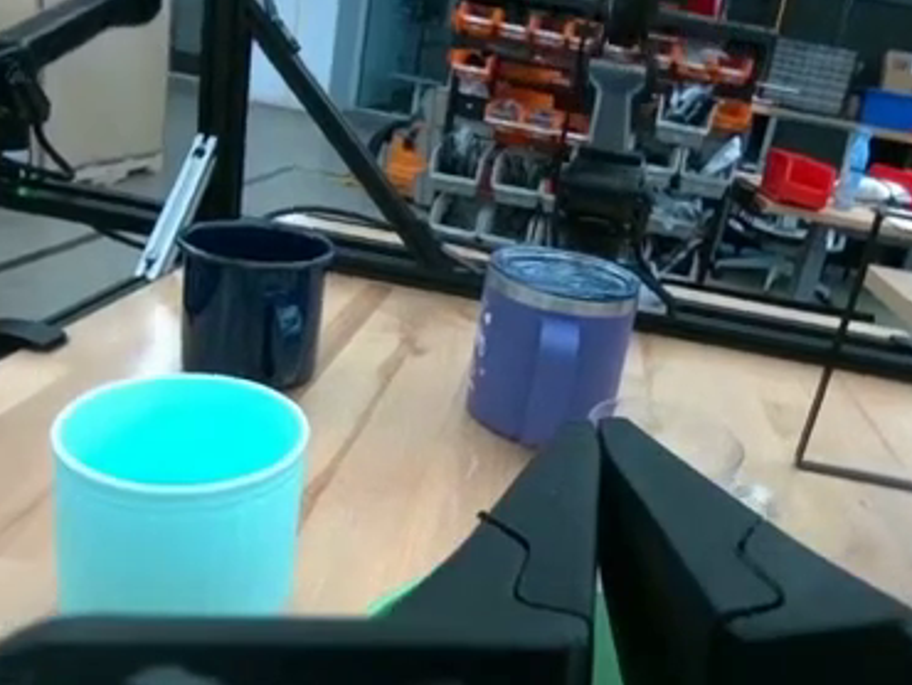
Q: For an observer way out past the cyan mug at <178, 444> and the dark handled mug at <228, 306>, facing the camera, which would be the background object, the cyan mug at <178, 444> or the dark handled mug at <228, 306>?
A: The cyan mug
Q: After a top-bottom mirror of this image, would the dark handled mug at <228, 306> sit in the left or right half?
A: Left
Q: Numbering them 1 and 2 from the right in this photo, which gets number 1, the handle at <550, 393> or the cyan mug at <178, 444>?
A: The handle
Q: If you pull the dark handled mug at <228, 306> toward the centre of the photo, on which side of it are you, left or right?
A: Right
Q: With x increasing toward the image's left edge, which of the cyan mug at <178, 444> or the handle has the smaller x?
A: The handle
